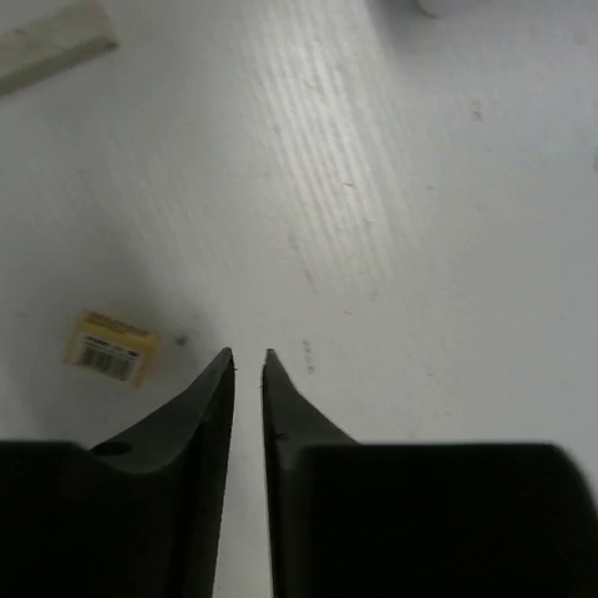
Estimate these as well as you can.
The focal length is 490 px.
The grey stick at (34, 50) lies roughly five inches from the fingertips.
